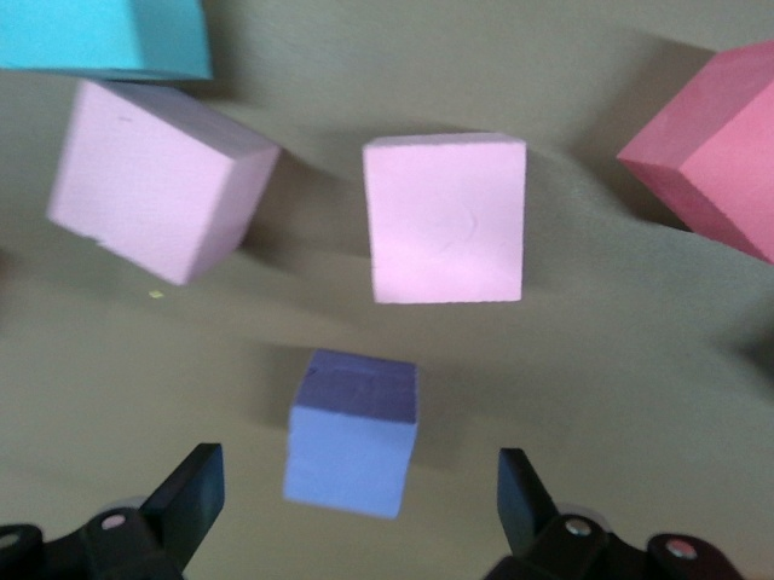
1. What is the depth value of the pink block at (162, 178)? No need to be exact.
~18 centimeters
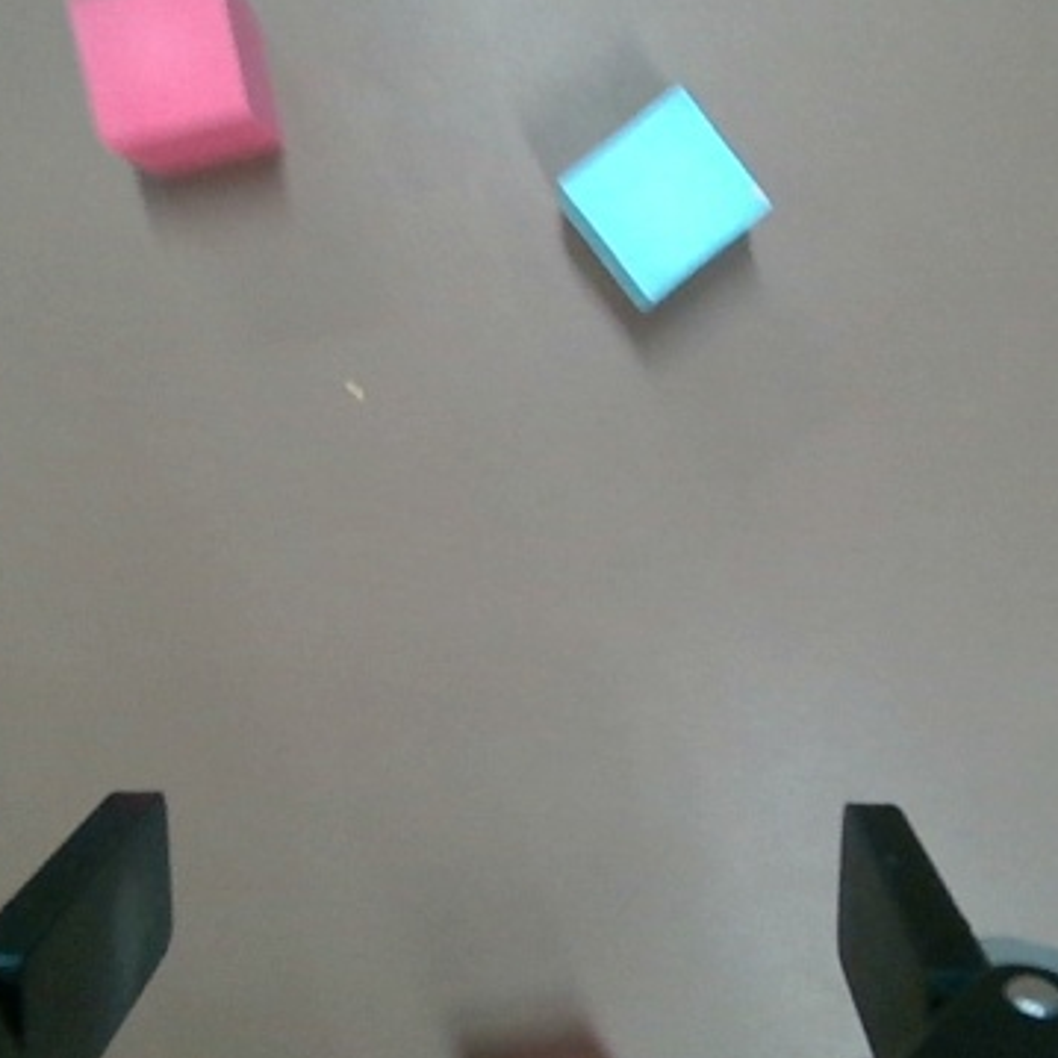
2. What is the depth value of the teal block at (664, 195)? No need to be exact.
~44 centimeters
